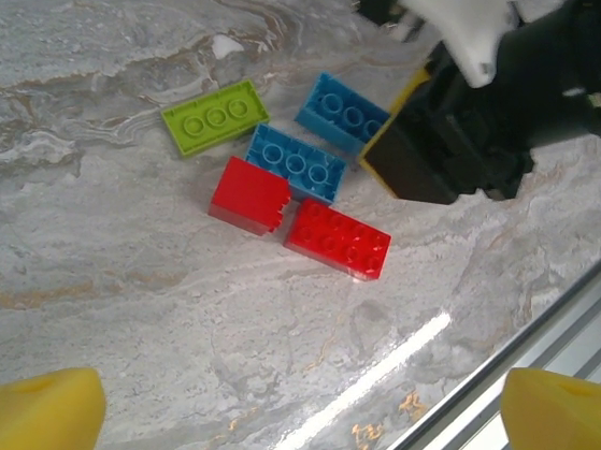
- Check whether the distance from the camera to the grey marbled table at [109, 299] exceeds 10 cm. Reply YES or NO.
- YES.
- does the square red brick at [249, 196] exceed 40 cm in distance from the camera
Reply YES or NO.
- NO.
- Depth to the longer red brick at [339, 238], please.
- Somewhere near 27.2 cm.
- What's nearer the camera in this picture, point [310, 258] or point [444, 132]?
- That would be point [444, 132].
- Estimate the camera's range to point [470, 9].
- Roughly 18.1 cm from the viewpoint.
- am i right that point [397, 390] is further from camera than point [489, 201]
Reply YES or NO.
- NO.
